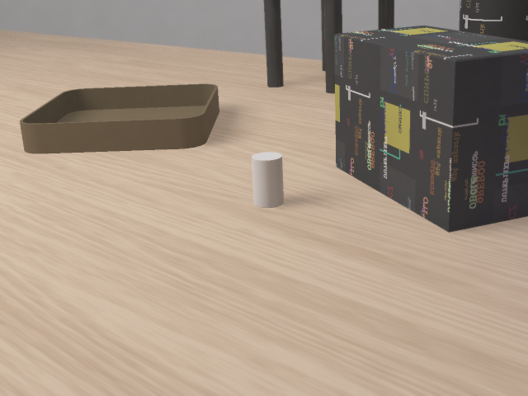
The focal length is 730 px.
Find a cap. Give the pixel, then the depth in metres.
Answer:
(267, 179), 0.401 metres

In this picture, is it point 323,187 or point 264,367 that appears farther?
point 323,187

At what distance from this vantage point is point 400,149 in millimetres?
391

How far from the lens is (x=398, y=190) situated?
400 millimetres

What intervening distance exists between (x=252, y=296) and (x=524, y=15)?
0.333 m

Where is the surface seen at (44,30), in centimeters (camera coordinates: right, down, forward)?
(-93.5, -71.3, 311.6)

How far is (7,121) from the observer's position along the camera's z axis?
25.46 inches

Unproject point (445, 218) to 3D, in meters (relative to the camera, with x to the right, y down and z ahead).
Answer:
(0.090, 0.010, 0.361)

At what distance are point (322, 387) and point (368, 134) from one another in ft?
0.691

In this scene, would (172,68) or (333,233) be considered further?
(172,68)

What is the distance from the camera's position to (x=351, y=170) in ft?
1.482

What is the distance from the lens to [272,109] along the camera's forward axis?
0.644m

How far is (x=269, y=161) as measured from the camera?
0.397 m

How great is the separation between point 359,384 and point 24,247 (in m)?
0.202

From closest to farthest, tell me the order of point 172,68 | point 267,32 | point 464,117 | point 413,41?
point 464,117 < point 413,41 < point 267,32 < point 172,68

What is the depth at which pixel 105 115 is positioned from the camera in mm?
639

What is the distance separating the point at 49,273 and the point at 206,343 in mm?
104

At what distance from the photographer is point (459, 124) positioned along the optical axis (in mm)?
343
